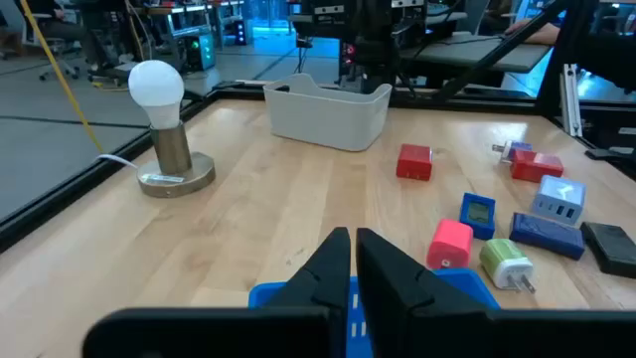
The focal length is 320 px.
(1) Name the object, the small blue clock or the red adapter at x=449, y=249, that is farther from the gripper's fingertips.
Solution: small blue clock
(2) Are the fingers to the right of the dark blue block at x=535, y=232?
Solution: no
(3) If the gripper moves 29 centimeters forward, will its fingertips undershoot the dark blue block at x=535, y=232?
Solution: no
